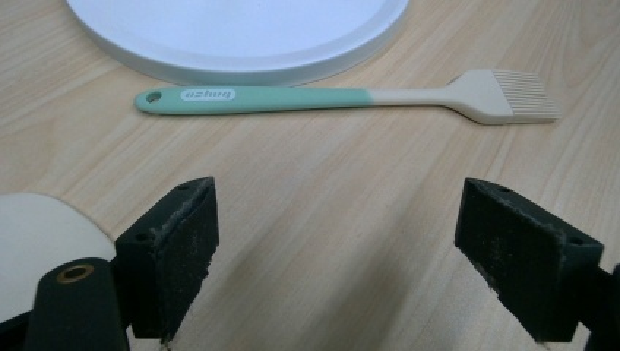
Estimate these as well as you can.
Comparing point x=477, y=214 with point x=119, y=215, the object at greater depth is point x=119, y=215.
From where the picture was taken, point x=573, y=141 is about 0.157 m away.
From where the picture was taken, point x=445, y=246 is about 0.127 m away.
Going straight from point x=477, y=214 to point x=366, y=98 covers 0.085 m.
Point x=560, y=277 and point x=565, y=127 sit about 0.135 m from each other.
